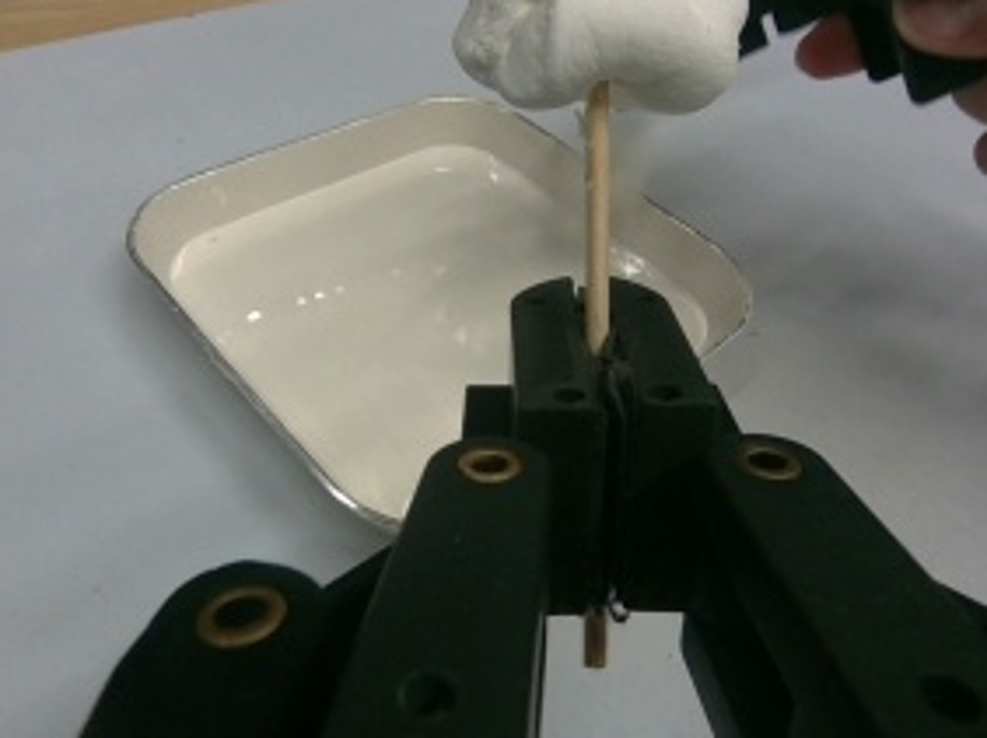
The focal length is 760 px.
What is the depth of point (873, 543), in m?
0.061
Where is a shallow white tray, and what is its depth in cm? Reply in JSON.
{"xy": [344, 253], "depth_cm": 25.1}
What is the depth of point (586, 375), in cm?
8.5
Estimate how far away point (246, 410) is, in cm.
20.4
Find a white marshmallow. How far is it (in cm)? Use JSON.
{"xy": [568, 26], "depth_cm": 10.1}
